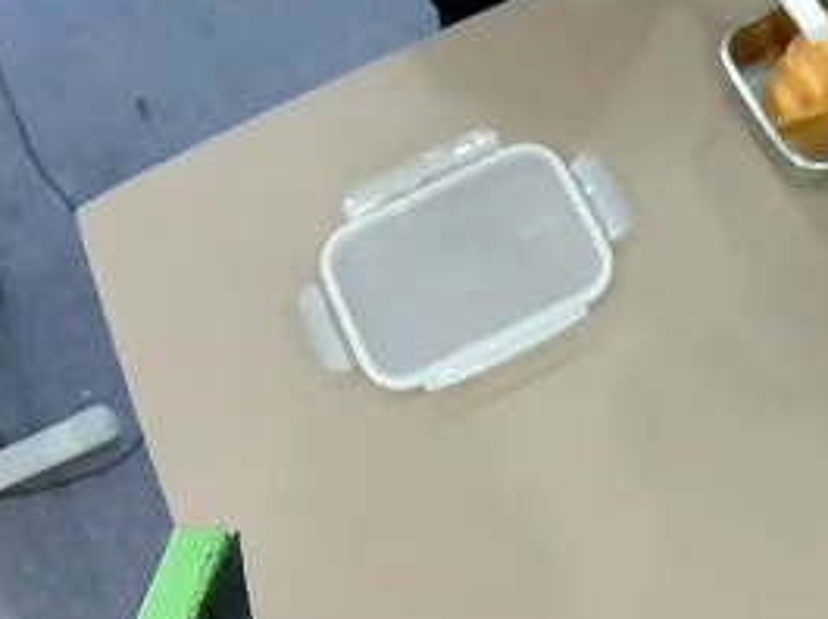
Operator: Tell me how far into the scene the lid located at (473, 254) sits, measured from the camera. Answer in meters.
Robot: 0.782 m
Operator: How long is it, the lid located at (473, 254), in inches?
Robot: 9.1 in
